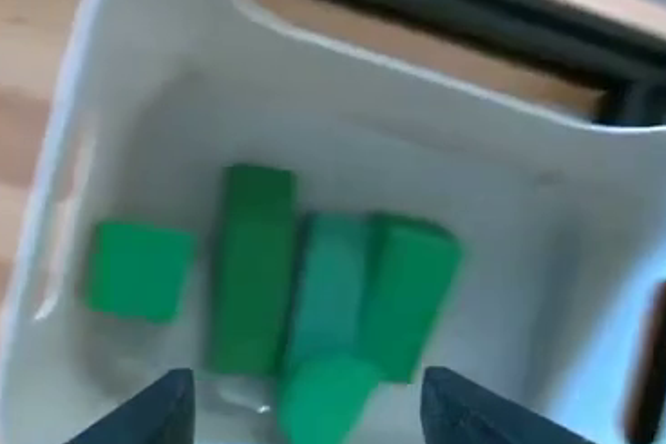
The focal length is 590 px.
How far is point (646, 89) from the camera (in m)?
0.235
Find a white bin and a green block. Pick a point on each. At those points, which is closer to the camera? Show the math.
White bin: at (592, 211), depth ≈ 21.6 cm
Green block: at (142, 252), depth ≈ 19.5 cm
Compare the depths: 19.5 < 21.6
Closer: green block
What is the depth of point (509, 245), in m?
0.240
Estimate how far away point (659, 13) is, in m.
0.246
